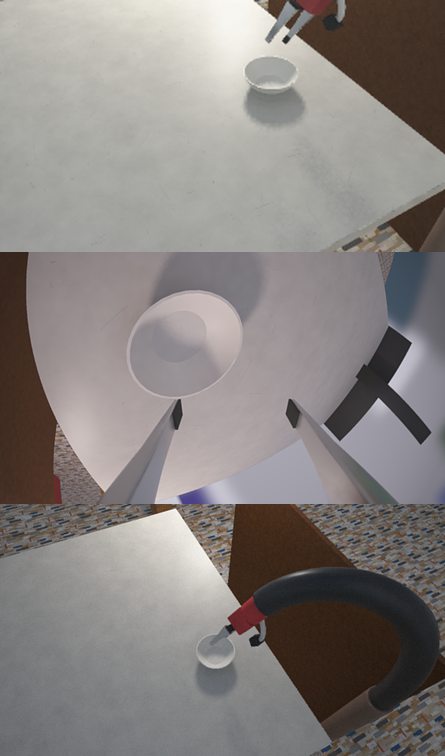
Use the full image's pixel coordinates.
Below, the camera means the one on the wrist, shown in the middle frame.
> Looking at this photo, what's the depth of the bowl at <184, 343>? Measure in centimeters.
It's 19.8 centimeters away.
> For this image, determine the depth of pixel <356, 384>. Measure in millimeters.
Its depth is about 1230 millimeters.
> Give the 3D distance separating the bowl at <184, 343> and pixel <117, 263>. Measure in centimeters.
My estimate is 11.9 centimeters.
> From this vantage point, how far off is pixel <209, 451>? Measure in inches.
That's 17.7 inches.
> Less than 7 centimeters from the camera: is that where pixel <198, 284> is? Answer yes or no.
No
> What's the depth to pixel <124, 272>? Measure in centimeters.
Roughly 11.7 centimeters.
